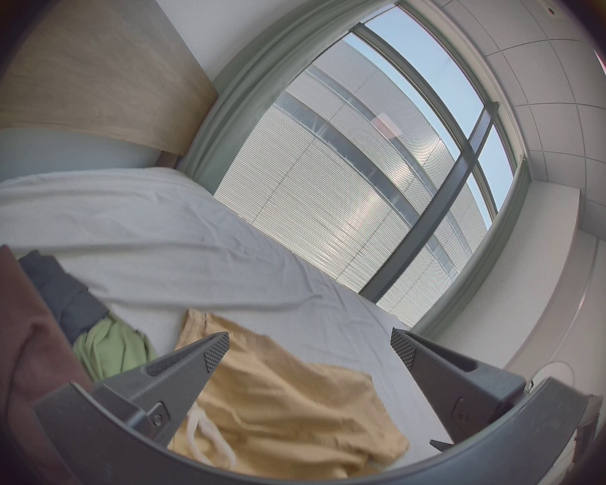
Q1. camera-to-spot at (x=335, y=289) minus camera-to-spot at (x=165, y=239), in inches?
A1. It's 22.6 in deeper.

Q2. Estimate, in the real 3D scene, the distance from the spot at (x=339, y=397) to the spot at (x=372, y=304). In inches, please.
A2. It's about 40.7 in.

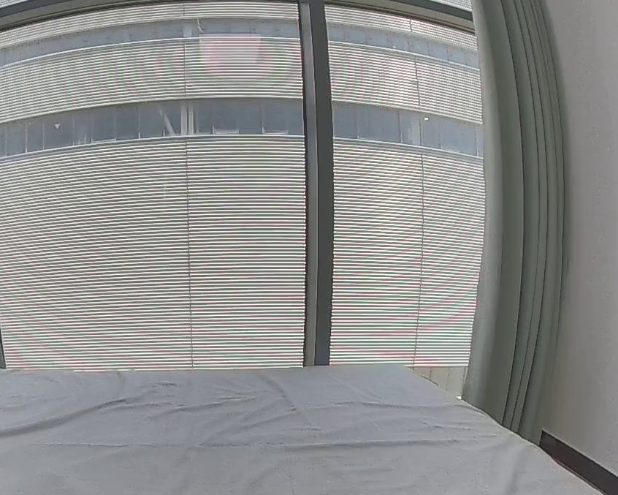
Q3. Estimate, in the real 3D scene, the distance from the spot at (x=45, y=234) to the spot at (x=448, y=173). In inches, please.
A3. It's about 68.1 in.

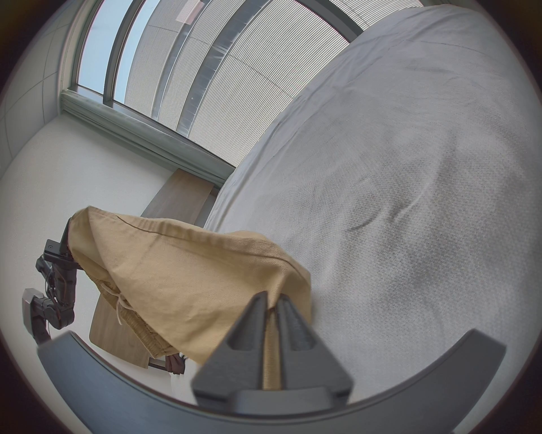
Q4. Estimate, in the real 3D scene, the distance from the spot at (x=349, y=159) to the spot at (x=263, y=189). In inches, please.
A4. It's about 8.4 in.

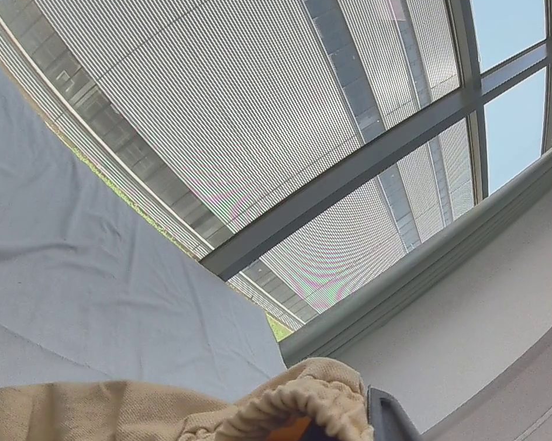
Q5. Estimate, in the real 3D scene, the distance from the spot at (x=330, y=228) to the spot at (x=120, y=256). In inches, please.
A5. It's about 39.6 in.

